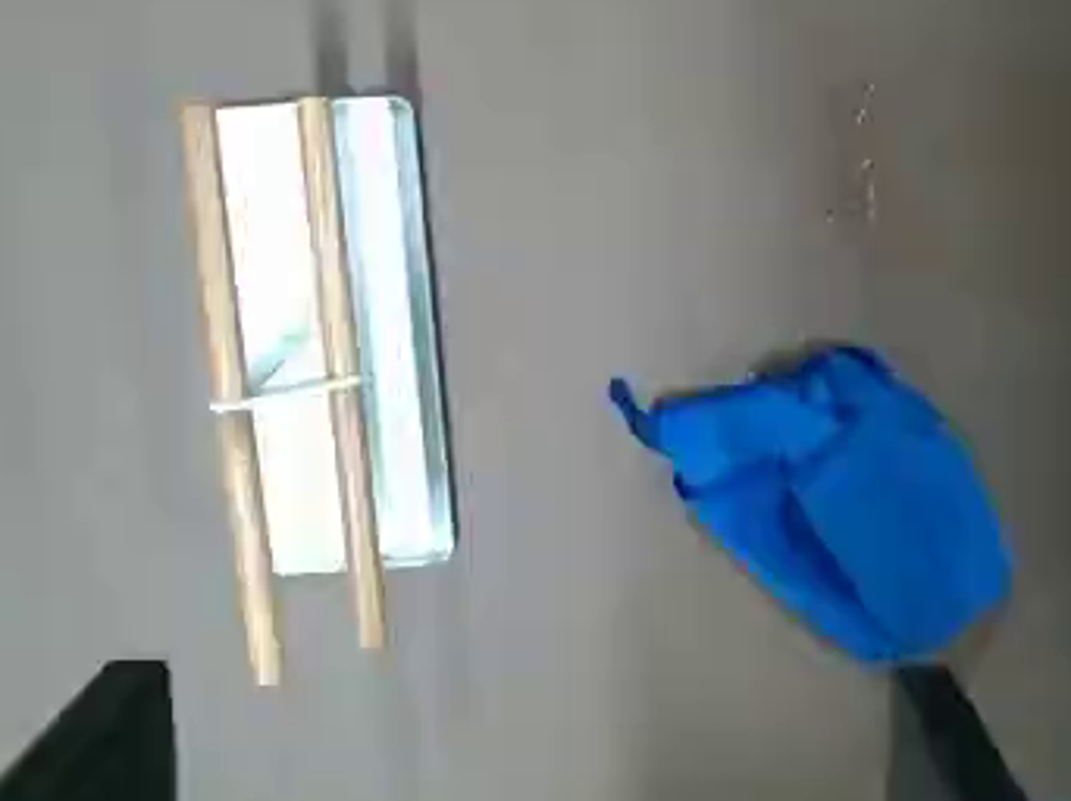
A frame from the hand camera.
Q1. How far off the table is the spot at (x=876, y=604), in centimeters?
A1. 2.6 centimetres.

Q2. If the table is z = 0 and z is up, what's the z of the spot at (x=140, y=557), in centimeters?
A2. 0.0 centimetres.

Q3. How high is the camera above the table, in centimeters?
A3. 61.1 centimetres.

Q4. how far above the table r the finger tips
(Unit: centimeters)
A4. 46.4 centimetres.

